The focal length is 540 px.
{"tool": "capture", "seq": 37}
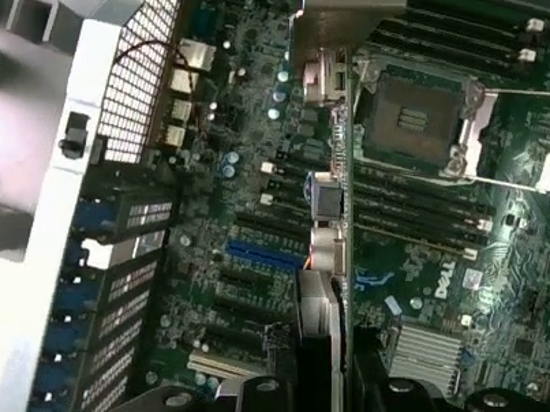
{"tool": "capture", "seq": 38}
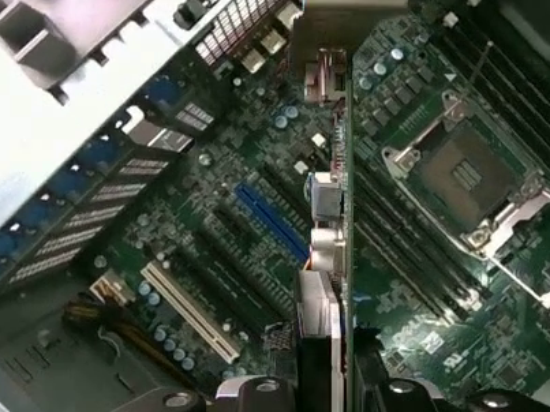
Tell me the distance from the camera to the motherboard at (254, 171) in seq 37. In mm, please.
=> 373
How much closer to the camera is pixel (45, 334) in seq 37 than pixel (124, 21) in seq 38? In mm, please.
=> 144
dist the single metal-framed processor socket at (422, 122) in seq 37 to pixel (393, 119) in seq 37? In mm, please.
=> 20
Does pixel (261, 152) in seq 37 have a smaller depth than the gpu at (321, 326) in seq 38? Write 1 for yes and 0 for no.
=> 0
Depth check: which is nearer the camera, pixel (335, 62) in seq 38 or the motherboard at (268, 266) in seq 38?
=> pixel (335, 62) in seq 38
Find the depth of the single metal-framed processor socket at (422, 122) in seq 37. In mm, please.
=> 363
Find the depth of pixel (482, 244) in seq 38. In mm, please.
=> 358
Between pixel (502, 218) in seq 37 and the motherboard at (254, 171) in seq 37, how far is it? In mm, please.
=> 173
